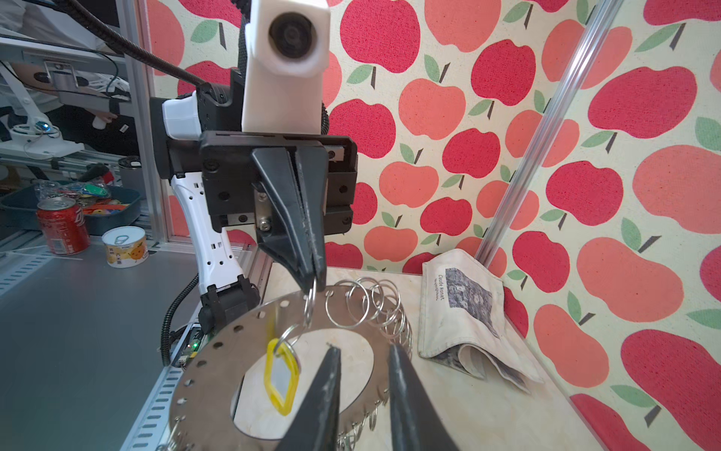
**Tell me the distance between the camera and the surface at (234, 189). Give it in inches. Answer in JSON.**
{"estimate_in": 6.3}

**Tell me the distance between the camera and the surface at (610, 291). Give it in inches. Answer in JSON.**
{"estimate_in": 22.1}

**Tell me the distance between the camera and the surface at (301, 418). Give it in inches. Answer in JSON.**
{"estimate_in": 2.4}

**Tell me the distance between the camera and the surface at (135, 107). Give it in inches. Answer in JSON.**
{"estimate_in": 22.0}

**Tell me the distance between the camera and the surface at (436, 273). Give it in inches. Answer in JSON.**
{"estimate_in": 30.2}

